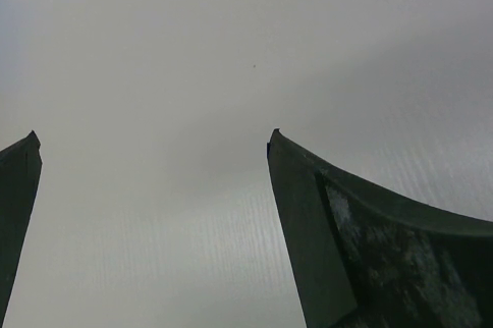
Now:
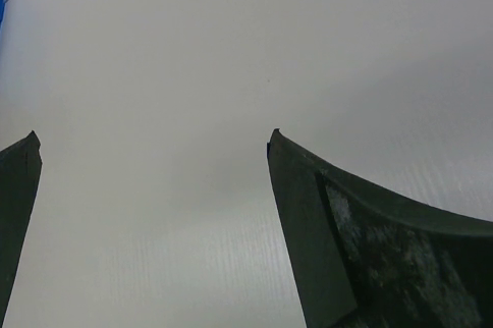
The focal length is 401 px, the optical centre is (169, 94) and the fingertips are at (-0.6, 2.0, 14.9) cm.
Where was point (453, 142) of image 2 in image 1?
[444, 126]
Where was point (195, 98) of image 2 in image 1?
[184, 86]
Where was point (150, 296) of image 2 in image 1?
[137, 289]
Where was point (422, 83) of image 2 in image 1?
[414, 65]
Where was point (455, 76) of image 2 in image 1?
[448, 58]
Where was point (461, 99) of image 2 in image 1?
[454, 81]
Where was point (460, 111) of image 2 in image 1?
[453, 94]
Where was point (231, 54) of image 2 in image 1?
[221, 40]
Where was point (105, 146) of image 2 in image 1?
[92, 137]
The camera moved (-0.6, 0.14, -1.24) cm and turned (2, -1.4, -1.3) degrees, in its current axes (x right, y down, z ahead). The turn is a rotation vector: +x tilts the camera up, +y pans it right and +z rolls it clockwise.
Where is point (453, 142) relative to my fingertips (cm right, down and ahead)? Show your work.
Same point in image 1: (444, 126)
Lens distortion: small
Corrected for the turn = (444, 126) rotated by (-2, 1.4, 1.3) degrees = (459, 147)
Shift in x = 459 - 453 = 6 px, too small to triangulate
Depth by eye ≈ 21.6 cm
Right of the camera ≈ 15.5 cm
Down from the camera ≈ 2.6 cm
From the fingertips = (right, down, depth) - fingertips = (15.5, 2.6, 21.6) - (-0.6, 2.0, 14.9) = (16.1, 0.6, 6.7) cm
Between the fingers? no
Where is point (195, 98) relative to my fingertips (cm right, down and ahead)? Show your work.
Same point in image 1: (184, 86)
Lens distortion: small
Corrected for the turn = (184, 86) rotated by (-2, 1.4, 1.3) degrees = (194, 100)
Shift in y = 100 - 98 = 2 px, too small to triangulate
Depth by eye ≈ 34.7 cm
Right of the camera = (x - centre x) · depth / focal length = (195 - 169) · 34.7 / 401 = 2.2 cm
Down from the camera = (y - centre y) · depth / focal length = (98 - 94) · 34.7 / 401 = 0.3 cm
From the fingertips = (right, down, depth) - fingertips = (2.2, 0.3, 34.7) - (-0.6, 2.0, 14.9) = (2.8, -1.7, 19.8) cm
Between the fingers? no
